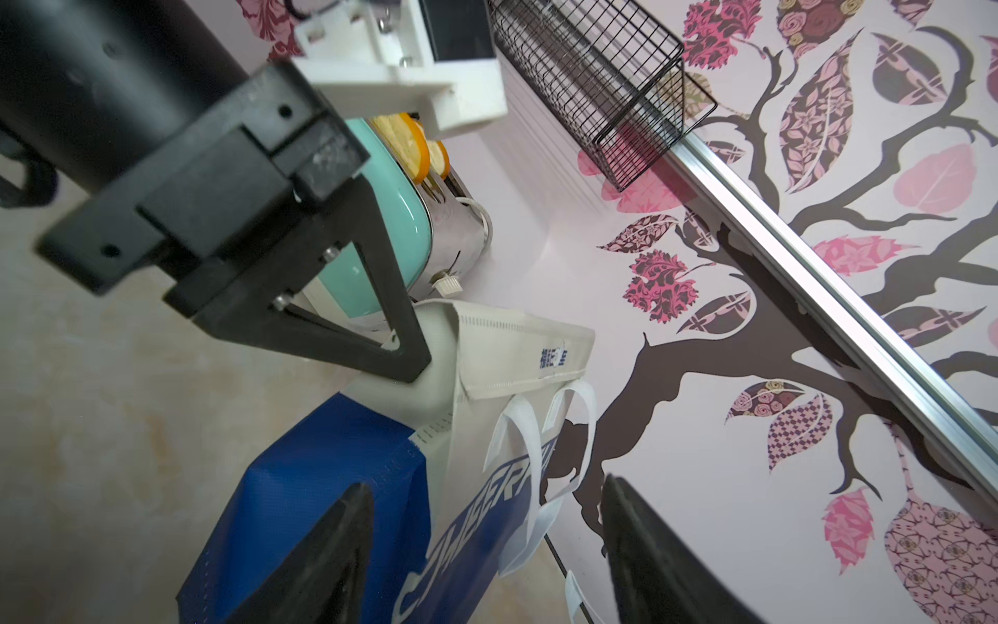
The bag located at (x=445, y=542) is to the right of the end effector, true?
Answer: no
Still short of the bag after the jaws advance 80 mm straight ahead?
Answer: no
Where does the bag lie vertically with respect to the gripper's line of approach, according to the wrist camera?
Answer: down by 72 mm
